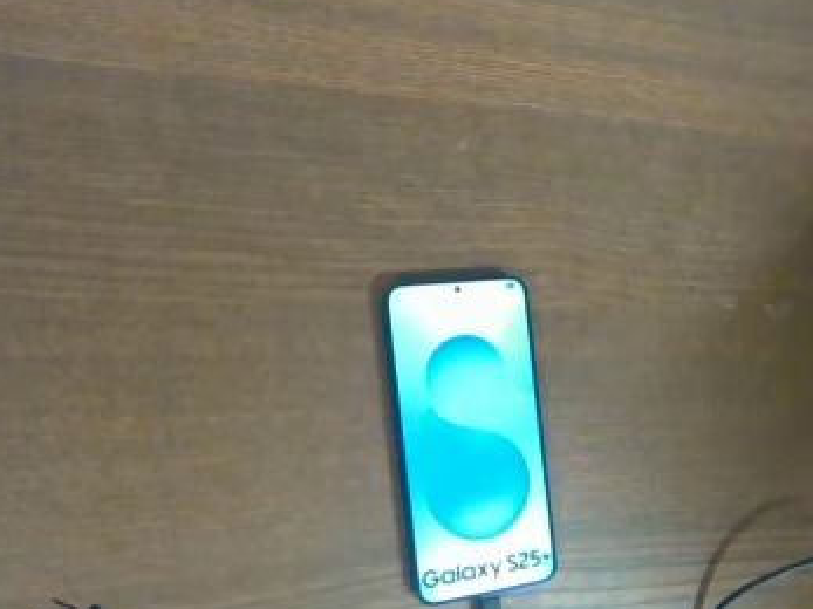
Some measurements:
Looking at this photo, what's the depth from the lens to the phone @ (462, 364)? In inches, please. 15.0 inches
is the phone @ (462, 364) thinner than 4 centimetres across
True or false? False
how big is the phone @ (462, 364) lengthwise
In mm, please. 157 millimetres
